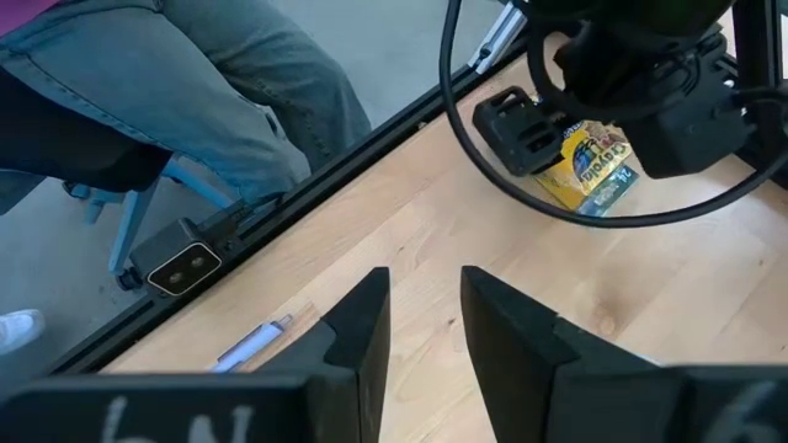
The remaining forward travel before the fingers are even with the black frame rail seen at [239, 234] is 213 mm.
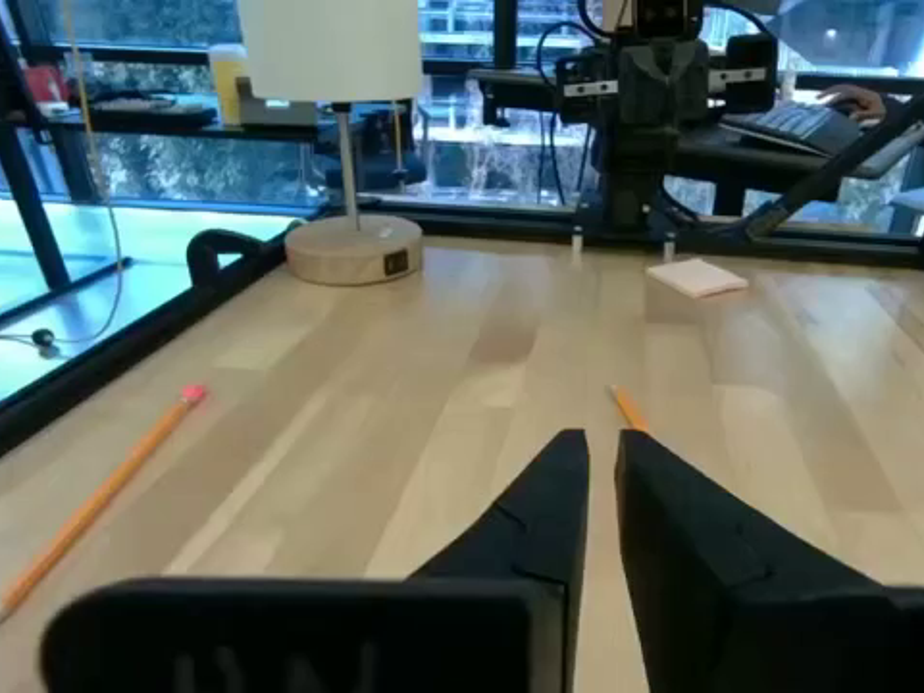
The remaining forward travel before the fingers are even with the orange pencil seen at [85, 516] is 172 mm.
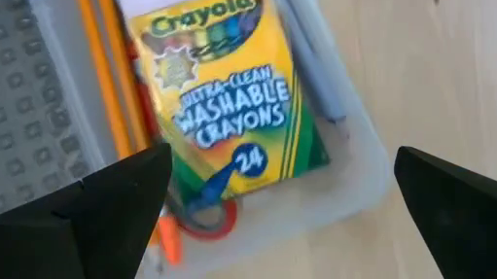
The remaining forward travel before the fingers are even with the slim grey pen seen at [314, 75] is 76 mm.
